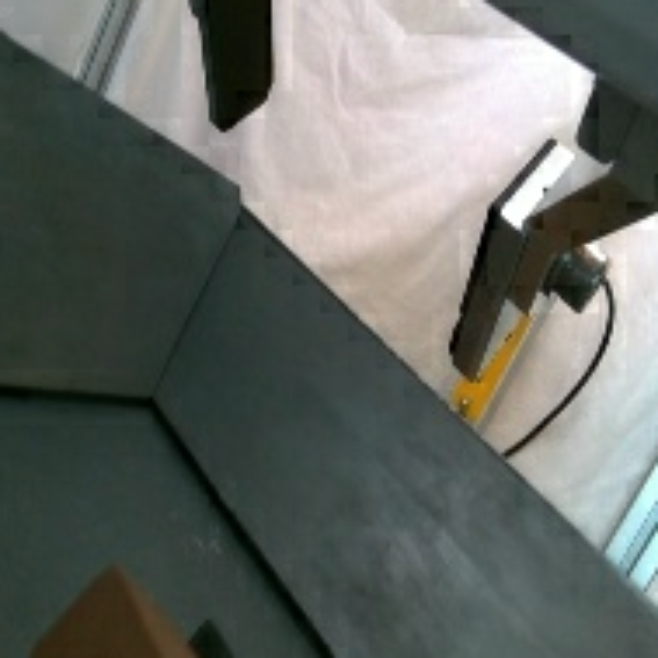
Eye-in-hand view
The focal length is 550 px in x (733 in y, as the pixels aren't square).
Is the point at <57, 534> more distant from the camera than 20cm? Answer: yep
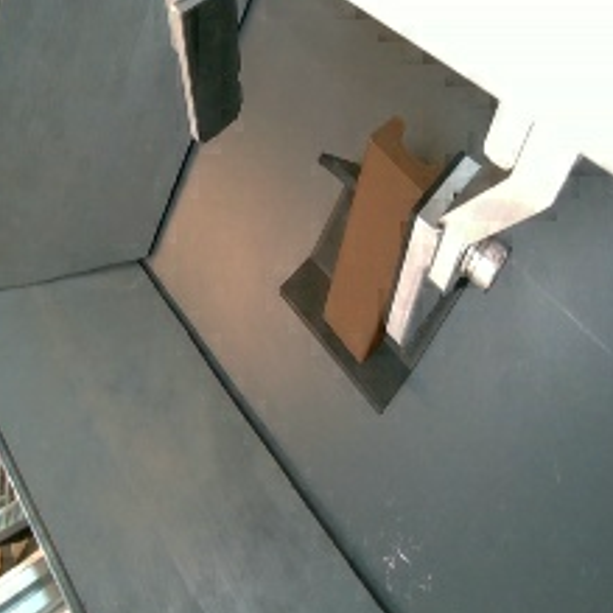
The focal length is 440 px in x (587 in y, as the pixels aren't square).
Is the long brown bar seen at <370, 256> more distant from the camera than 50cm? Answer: nope
